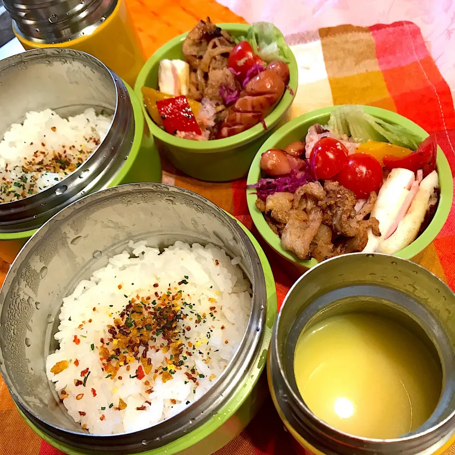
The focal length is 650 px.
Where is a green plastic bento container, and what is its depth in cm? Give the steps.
Position in the image: (217, 150)
Opposite edges: (146, 62), (250, 161)
Span in pixels = sqrt((250 - 146)^2 + (161 - 62)^2) = 144 px
True span ≈ 9.5 cm
Distance from the camera = focal length * true span / span in pixels = 650 * 9.5 / 144 = 42.9 cm
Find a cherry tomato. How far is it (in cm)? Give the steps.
Position in the image: (361, 175)
Opposite edges: (334, 179), (382, 170)
Span in pixels = sqrt((382 - 334)^2 + (179 - 170)^2) = 49 px
True span ≈ 2.8 cm
Distance from the camera = focal length * true span / span in pixels = 650 * 2.8 / 49 = 37.1 cm
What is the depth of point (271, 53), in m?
0.45
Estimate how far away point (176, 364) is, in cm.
35.0
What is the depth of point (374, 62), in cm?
48.6
